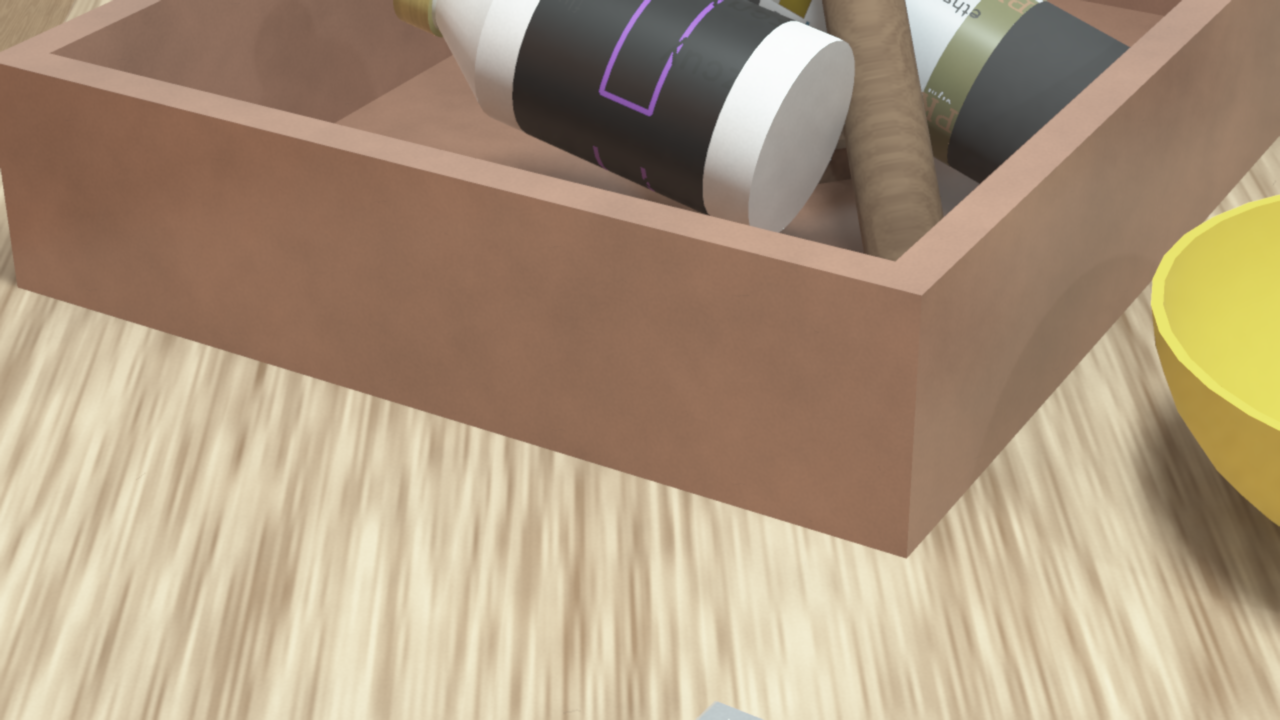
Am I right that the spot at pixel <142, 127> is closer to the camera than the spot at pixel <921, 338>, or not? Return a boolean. False
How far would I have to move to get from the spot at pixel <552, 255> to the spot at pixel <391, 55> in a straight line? 26.0 cm
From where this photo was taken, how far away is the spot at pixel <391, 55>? 87.4 cm
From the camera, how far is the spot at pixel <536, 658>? 58.1 cm
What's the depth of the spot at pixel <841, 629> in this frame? 59.1 cm
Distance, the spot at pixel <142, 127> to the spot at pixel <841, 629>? 25.2 cm
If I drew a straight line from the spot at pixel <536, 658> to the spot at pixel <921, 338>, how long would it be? 12.0 cm
